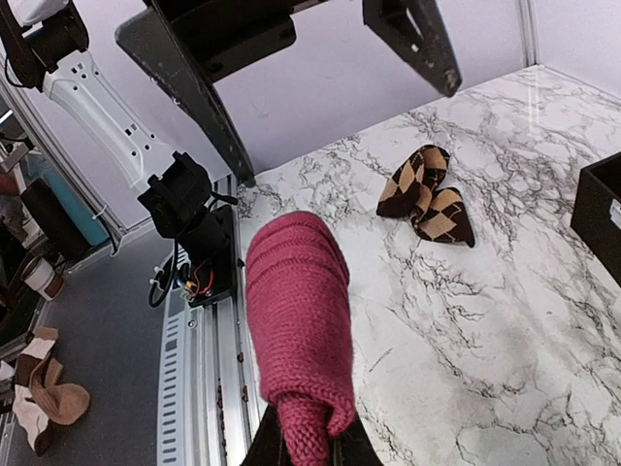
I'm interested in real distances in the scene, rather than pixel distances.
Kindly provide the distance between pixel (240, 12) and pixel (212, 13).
1.3 cm
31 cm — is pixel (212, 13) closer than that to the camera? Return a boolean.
True
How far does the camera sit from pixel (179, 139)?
60.2 cm
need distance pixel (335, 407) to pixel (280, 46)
16.2 cm
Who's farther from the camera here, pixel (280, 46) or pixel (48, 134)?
Pixel (48, 134)
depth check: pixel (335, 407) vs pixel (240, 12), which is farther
Pixel (240, 12)
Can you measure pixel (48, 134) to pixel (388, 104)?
68.6 cm
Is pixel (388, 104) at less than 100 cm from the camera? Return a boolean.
True
